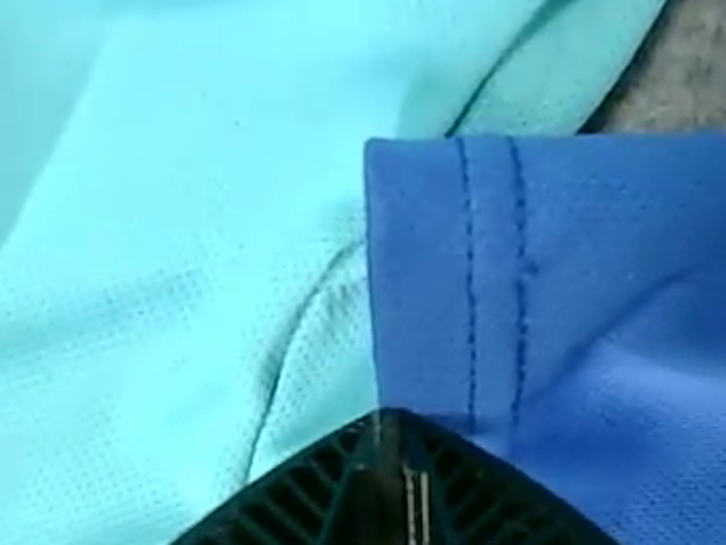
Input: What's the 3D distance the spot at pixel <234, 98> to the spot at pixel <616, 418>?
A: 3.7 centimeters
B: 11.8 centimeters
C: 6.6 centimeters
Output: C
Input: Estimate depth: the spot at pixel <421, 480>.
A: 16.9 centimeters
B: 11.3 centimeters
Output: B
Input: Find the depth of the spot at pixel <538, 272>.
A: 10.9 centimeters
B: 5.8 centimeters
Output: A
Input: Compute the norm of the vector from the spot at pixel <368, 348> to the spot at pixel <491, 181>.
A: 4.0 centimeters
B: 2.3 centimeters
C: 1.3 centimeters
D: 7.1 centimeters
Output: A
